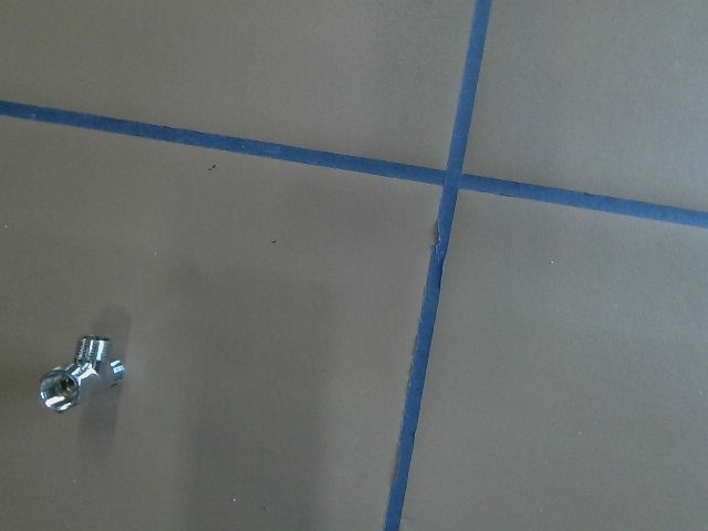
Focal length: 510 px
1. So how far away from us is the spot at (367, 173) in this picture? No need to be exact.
Approx. 340mm
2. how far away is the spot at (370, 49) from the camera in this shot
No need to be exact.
Approx. 341mm
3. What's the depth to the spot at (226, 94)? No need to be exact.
Approx. 344mm
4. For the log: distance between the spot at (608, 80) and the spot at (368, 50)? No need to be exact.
Approx. 159mm
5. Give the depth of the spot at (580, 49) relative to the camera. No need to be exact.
Approx. 335mm
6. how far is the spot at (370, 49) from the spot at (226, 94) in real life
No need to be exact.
Approx. 101mm
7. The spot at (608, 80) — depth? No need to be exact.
Approx. 334mm
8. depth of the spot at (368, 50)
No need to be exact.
Approx. 341mm
